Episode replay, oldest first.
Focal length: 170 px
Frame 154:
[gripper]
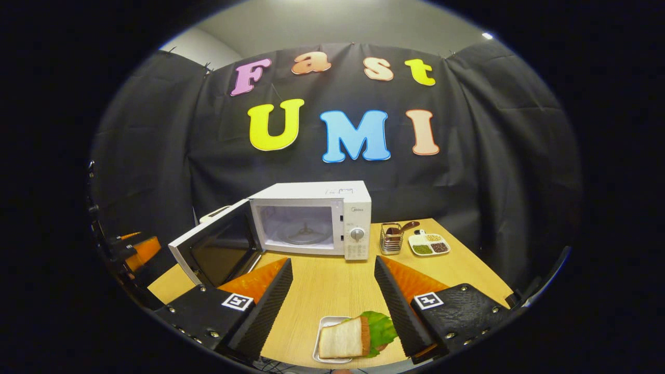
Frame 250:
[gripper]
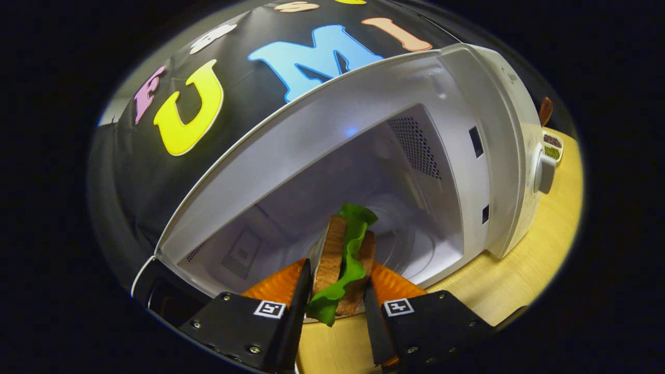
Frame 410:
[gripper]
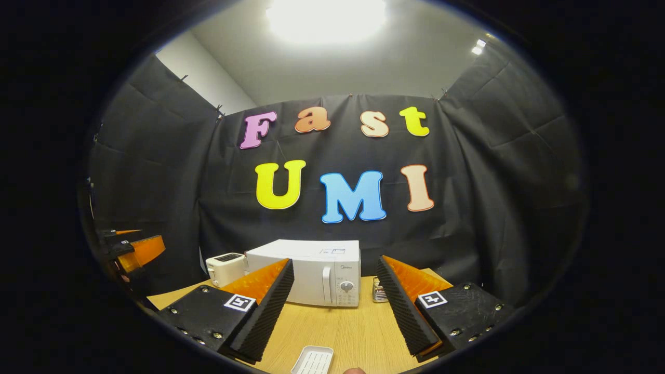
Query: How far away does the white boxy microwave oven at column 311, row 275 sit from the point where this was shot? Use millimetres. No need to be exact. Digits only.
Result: 484
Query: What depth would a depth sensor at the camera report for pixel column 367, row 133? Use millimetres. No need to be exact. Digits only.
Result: 976
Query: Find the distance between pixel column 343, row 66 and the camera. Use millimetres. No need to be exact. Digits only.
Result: 1591
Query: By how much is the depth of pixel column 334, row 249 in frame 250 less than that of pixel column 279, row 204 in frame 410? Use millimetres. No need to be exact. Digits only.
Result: 802
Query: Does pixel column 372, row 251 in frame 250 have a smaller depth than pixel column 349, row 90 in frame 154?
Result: yes
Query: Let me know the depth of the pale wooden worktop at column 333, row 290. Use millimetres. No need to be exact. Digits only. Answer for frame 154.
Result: 374
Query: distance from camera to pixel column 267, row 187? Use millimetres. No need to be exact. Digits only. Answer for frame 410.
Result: 935
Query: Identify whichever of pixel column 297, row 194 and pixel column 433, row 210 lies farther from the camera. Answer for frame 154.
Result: pixel column 433, row 210
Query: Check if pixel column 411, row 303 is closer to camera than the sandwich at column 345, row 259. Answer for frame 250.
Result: yes
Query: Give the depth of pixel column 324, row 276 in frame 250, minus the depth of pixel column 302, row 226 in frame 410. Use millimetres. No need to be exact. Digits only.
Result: -786
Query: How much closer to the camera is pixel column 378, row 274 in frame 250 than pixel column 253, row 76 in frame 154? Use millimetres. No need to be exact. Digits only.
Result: 616
